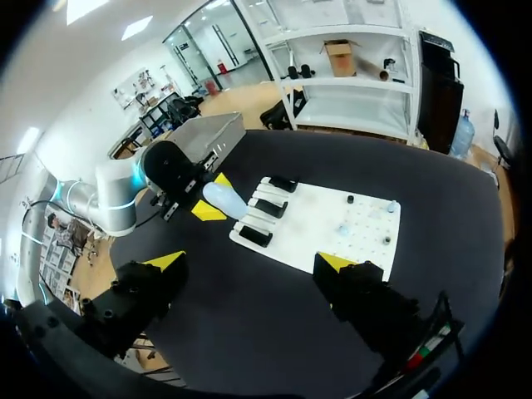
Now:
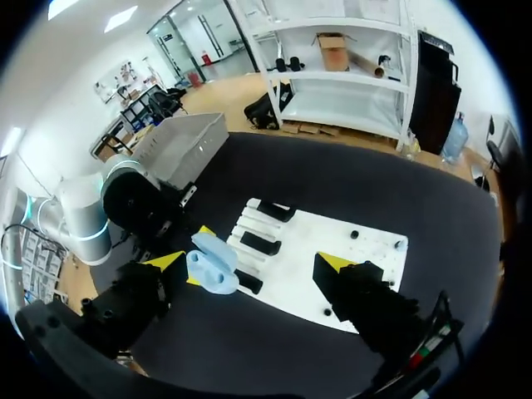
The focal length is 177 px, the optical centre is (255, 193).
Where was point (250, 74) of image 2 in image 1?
[265, 82]
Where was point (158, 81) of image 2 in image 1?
[176, 89]
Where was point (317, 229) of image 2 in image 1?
[318, 196]
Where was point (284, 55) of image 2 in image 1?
[296, 63]
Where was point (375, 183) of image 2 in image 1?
[369, 162]
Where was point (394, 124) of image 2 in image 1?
[403, 125]
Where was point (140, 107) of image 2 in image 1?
[158, 114]
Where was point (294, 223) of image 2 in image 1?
[299, 192]
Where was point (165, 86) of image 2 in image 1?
[182, 94]
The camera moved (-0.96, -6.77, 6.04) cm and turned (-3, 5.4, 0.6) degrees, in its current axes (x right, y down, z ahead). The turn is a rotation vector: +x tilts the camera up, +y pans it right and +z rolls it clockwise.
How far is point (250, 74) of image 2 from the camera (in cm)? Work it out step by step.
In image 1: (265, 82)
Lens distortion: too large to triangulate
Depth by eye ≈ 290.8 cm
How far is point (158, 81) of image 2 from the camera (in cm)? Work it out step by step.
In image 1: (176, 89)
Lens distortion: too large to triangulate
Depth by eye ≈ 304.2 cm
